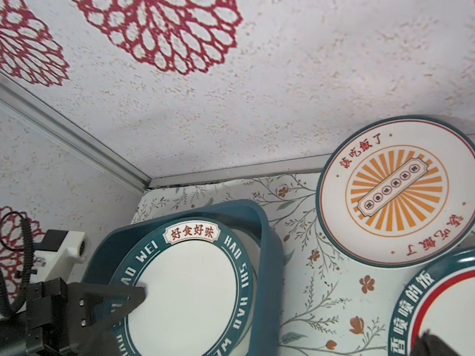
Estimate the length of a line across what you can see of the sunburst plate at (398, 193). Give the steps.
Actual size ≈ 17.4 cm
Opposite edges: (388, 119), (414, 264)
Size in pixels = √((414 - 388)² + (264 - 119)²) = 147 px
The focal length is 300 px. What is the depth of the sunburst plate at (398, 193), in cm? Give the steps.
Distance from the camera = focal length × actual size / size in pixels = 300 × 17.4 / 147 = 35.5 cm
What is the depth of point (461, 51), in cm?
29.3
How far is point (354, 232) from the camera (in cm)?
34.8
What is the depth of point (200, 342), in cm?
32.2
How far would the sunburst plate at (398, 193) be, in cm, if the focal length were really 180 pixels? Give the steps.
Distance from the camera = focal length × actual size / size in pixels = 180 × 17.4 / 147 = 21.3 cm
